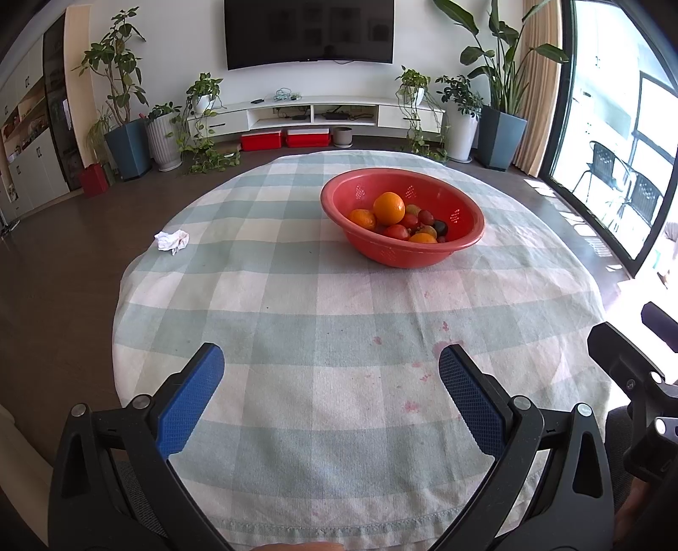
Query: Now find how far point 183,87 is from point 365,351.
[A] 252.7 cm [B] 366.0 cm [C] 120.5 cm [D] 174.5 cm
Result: A
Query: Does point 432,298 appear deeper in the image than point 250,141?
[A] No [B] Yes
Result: A
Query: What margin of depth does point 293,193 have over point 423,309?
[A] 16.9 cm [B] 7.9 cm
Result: A
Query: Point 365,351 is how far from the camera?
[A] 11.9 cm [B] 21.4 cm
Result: B
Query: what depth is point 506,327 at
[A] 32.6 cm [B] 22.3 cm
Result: B
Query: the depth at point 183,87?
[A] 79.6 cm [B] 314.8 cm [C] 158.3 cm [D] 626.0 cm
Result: C
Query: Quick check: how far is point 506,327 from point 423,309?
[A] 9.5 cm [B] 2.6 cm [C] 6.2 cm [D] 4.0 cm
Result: A
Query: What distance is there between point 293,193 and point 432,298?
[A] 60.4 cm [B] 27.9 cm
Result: B
